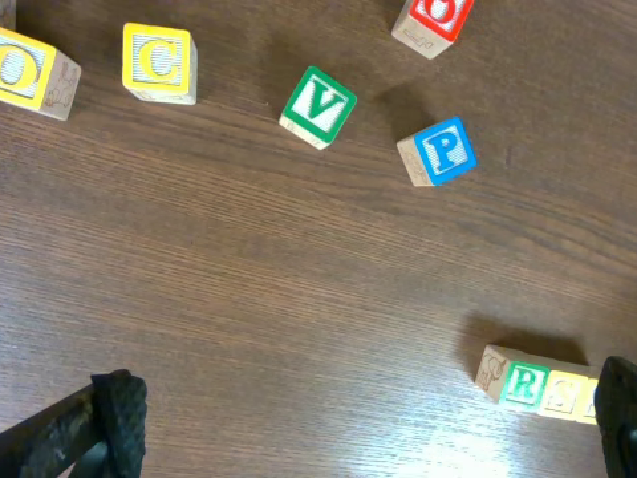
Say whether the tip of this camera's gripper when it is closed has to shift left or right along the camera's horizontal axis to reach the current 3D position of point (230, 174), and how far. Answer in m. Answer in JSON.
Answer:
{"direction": "left", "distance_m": 0.058}

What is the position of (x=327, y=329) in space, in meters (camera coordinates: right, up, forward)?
(0.006, -0.056, 0.269)

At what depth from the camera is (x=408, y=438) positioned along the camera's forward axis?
0.284 m

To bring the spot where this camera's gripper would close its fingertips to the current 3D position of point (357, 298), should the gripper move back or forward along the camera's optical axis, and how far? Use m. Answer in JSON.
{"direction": "forward", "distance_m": 0.175}

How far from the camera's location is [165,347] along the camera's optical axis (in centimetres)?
25.6

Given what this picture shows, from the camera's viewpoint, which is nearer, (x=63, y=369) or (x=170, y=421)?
(x=170, y=421)

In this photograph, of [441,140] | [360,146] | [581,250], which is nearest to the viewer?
[441,140]

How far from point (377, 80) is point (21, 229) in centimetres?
21.3

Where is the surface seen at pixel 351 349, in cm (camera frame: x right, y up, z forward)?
(2.1, -7.0, 27.2)

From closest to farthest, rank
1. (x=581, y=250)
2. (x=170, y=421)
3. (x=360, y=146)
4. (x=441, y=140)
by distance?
(x=170, y=421) → (x=441, y=140) → (x=360, y=146) → (x=581, y=250)

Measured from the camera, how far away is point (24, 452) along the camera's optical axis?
0.216 feet

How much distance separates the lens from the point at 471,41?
0.266 meters

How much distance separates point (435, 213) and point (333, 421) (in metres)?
0.149

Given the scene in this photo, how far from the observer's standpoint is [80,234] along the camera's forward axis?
0.802 feet

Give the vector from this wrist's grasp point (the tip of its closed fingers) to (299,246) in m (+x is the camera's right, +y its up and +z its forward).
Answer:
(-0.019, 0.030, 0.167)

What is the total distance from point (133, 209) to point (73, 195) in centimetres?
3.0

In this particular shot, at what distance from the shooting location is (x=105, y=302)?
0.250m

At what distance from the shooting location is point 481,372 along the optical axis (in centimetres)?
28.5

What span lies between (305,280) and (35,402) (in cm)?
16.2

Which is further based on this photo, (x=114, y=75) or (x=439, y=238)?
(x=439, y=238)

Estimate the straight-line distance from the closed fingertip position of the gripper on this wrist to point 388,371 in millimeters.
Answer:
193

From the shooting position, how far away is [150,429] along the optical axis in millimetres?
76

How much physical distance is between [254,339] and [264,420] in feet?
0.170

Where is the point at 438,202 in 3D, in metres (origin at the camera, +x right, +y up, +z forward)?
(0.077, 0.023, 0.272)

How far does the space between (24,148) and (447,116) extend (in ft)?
0.783

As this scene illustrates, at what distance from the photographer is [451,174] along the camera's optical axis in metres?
0.239
